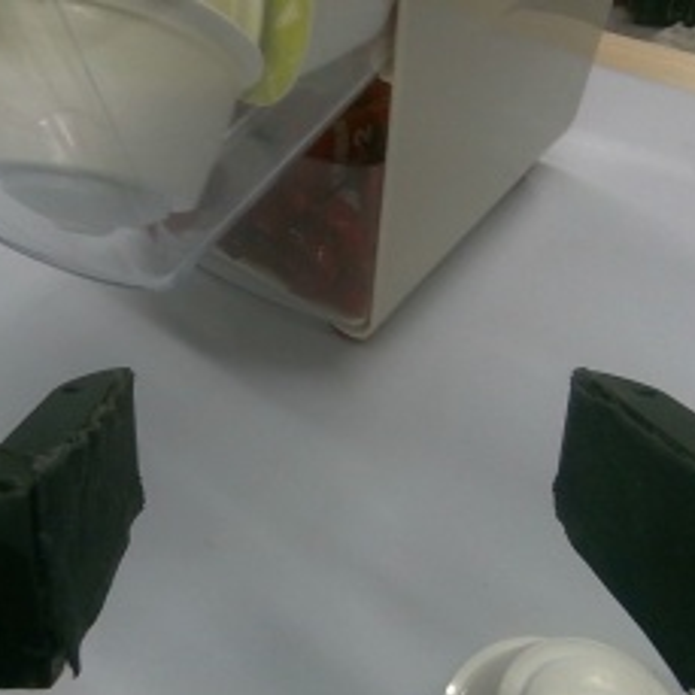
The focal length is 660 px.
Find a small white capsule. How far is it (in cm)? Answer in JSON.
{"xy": [562, 687], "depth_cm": 12.9}
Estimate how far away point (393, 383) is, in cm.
22.2
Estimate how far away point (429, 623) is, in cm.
17.2
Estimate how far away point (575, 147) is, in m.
0.31
